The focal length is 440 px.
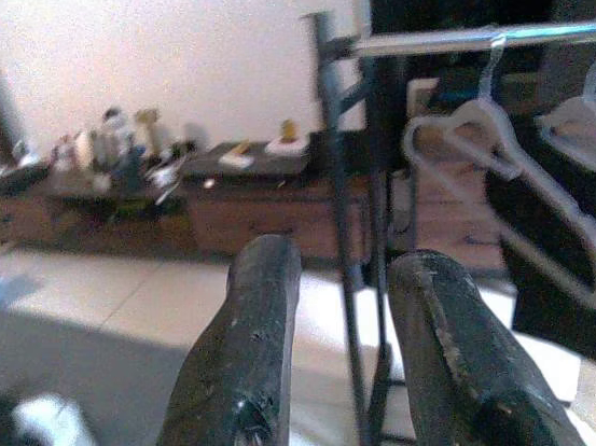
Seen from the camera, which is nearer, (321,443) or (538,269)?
(538,269)

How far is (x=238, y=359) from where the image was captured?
0.201 feet

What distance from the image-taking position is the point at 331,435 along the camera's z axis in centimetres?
91.9

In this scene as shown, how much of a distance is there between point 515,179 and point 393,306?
0.50m

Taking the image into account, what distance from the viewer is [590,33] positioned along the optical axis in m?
0.43

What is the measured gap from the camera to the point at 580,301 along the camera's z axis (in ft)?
1.60

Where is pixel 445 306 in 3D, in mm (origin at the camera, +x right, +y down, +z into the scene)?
(25, 14, 73)

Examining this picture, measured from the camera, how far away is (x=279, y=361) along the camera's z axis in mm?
64

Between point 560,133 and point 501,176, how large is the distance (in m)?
0.08

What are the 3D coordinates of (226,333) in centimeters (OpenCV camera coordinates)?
(-1.1, 1.7, 6.7)

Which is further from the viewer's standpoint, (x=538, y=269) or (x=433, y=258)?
(x=538, y=269)

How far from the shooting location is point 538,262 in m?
0.52

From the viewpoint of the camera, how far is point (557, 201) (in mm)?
473

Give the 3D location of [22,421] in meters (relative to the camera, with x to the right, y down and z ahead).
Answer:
(-0.319, 0.230, 0.499)

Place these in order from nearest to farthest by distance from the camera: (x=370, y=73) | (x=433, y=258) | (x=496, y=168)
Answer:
(x=433, y=258) → (x=496, y=168) → (x=370, y=73)

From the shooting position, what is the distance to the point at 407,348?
0.277 ft

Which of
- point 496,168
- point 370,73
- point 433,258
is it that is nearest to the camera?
point 433,258

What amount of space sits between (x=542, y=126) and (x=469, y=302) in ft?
1.71

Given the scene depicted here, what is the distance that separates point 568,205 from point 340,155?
280 millimetres

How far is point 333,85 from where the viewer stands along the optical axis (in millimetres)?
549

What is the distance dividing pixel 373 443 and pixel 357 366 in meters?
0.21

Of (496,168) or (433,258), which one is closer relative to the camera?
(433,258)
